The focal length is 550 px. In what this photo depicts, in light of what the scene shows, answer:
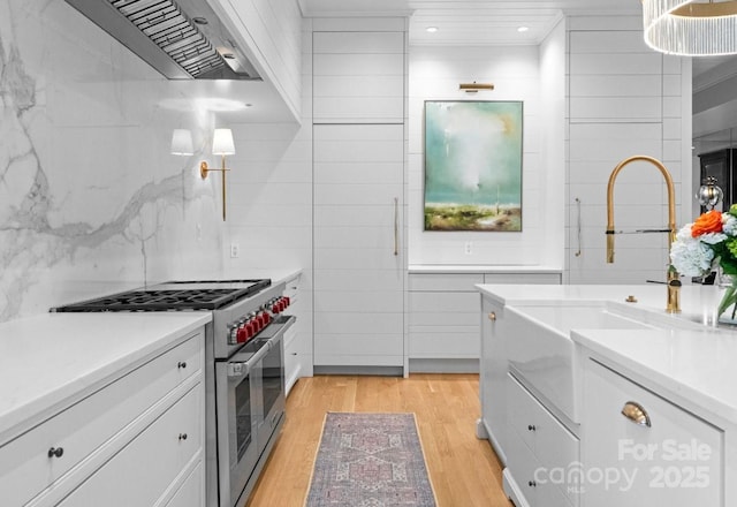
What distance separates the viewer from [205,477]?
1.85 meters

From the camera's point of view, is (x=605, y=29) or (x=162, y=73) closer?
(x=162, y=73)

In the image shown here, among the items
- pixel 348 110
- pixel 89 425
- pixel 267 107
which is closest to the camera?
pixel 89 425

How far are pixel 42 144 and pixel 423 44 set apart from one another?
11.9 feet

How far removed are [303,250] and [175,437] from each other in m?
2.77

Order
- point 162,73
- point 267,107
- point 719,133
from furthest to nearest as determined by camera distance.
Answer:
point 719,133 → point 267,107 → point 162,73

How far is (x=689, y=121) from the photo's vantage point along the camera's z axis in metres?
4.21

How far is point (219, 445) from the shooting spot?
188 cm

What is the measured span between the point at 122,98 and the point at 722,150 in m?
6.81

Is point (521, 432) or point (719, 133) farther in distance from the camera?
point (719, 133)

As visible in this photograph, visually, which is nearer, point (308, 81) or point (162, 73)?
point (162, 73)

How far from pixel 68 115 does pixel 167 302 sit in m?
0.75

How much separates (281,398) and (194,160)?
4.84 feet

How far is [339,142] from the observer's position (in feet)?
14.0

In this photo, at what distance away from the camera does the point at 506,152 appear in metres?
4.73

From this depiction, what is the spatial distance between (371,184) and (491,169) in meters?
1.14

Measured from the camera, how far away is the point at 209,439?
1.86 metres

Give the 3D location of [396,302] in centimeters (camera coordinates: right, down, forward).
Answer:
(22, 38, 431)

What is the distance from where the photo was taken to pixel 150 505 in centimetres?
139

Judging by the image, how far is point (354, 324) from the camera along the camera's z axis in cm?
431

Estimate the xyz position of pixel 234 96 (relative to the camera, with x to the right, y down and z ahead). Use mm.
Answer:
(-794, -931, 3270)

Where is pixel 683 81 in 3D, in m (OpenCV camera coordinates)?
(2.41, -1.32, 4.22)

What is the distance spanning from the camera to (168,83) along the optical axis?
2830 millimetres
